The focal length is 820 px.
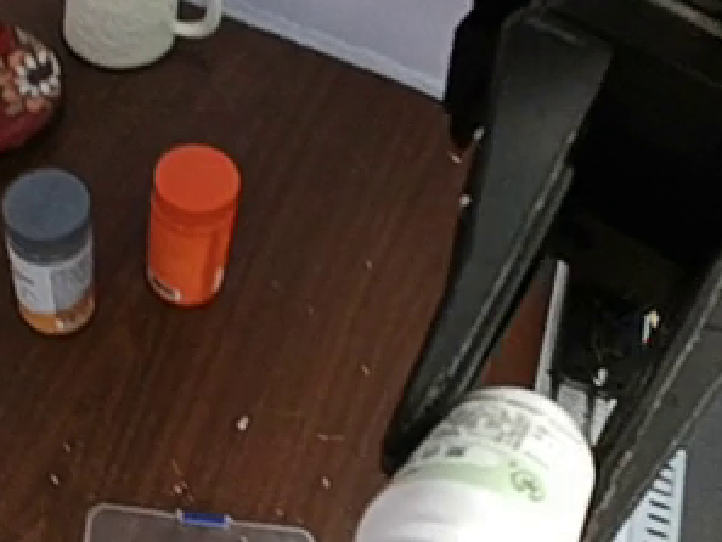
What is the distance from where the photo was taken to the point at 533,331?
2.009 feet

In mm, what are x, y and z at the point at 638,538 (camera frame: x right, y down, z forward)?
(189, 187, 525)

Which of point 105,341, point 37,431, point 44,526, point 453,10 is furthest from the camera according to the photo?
point 453,10

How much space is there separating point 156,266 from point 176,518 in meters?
0.167

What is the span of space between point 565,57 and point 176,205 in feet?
1.196

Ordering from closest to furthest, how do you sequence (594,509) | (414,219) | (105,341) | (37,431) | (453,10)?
1. (594,509)
2. (37,431)
3. (105,341)
4. (414,219)
5. (453,10)

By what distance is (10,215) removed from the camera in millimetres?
431

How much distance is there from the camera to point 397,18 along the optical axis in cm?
75.3

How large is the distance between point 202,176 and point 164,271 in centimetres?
7.8

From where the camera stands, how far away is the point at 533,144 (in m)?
0.129

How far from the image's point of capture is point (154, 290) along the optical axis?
0.553m

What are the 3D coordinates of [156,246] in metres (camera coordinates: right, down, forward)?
(-0.131, -0.015, 0.514)

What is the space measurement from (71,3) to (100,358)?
30.5 cm

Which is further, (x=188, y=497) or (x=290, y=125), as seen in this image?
(x=290, y=125)

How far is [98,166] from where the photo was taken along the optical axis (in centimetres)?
60.1

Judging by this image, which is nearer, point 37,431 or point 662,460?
point 662,460

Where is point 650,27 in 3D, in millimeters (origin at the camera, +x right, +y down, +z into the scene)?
(51, -43, 134)

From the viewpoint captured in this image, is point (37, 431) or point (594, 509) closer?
point (594, 509)

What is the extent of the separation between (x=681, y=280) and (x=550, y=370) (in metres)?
0.439

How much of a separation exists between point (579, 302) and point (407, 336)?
0.481 ft

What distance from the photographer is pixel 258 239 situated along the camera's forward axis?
0.599 metres

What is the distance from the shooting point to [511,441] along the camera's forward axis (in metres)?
0.112

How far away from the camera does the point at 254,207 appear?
0.616m
